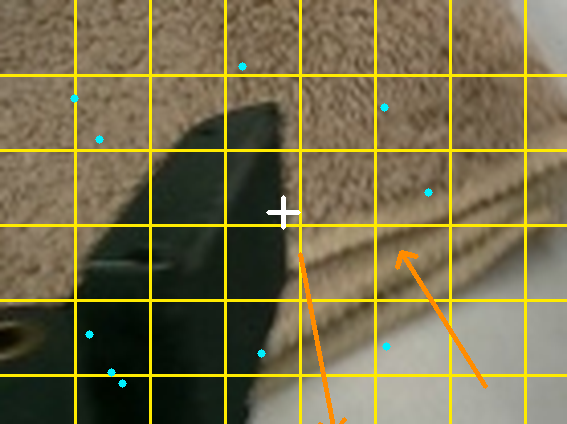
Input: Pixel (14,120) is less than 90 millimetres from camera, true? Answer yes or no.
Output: no
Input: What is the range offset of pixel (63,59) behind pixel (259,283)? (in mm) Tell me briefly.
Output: Just about 100 millimetres.
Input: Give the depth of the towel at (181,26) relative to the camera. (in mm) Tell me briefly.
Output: The towel at (181,26) sits about 184 millimetres away.
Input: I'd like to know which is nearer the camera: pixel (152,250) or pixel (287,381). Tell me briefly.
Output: Pixel (152,250) is nearer.
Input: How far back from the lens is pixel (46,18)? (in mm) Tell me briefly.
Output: 197 millimetres or so.
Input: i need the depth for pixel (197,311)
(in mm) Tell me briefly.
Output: I'd estimate 73 millimetres.
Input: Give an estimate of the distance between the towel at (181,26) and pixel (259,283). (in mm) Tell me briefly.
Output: About 106 millimetres apart.
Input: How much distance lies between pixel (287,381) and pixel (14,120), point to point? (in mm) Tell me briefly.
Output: Roughly 76 millimetres in a straight line.
